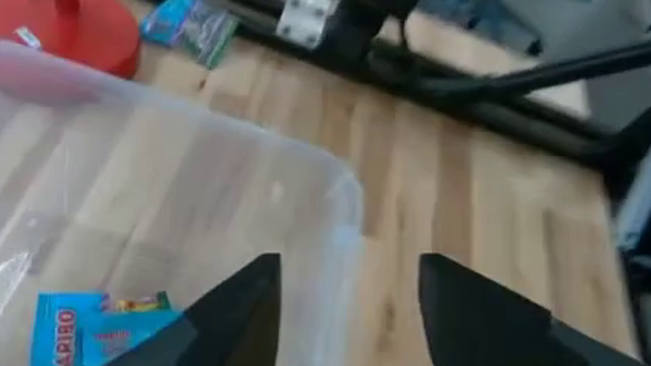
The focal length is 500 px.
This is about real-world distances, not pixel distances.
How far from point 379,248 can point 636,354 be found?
280 mm

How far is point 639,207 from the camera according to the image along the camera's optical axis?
1.886 feet

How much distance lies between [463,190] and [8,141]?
43.6 centimetres

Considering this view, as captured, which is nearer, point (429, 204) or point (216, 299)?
point (216, 299)

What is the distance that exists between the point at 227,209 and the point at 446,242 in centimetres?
21.6

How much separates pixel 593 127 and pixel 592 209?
0.114 m

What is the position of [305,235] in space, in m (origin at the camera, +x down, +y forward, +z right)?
(0.047, 0.444, -0.018)

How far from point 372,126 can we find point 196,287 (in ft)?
0.876

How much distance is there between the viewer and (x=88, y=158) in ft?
1.373

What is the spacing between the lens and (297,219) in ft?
1.481

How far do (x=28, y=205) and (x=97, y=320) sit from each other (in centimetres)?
11.6

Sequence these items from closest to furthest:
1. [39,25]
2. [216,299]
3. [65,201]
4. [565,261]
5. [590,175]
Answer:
[216,299] < [65,201] < [39,25] < [565,261] < [590,175]

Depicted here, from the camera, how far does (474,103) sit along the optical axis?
23.12 inches

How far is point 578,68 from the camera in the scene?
1.718 ft

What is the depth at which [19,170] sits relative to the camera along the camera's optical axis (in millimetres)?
393

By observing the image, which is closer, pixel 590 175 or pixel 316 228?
pixel 316 228

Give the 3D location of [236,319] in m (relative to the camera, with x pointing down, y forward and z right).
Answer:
(0.020, 0.072, -0.013)

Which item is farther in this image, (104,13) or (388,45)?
(388,45)

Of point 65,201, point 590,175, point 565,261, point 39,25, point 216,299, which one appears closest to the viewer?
point 216,299

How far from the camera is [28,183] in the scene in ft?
1.279

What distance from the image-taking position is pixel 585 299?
506 mm

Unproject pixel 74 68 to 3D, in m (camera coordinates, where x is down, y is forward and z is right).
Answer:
(-0.069, 0.294, -0.151)

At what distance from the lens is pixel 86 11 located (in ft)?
1.563
